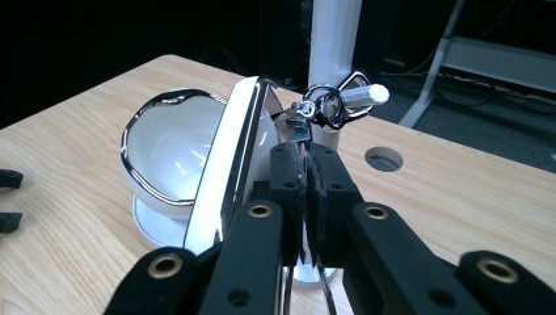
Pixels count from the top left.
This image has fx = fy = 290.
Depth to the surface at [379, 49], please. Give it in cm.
148.5cm
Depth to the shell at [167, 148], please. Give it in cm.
31.4cm
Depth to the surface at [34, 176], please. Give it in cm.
38.5cm
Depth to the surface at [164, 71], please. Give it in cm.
60.2cm
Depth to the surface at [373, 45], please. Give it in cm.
149.7cm
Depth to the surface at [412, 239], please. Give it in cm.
6.3cm
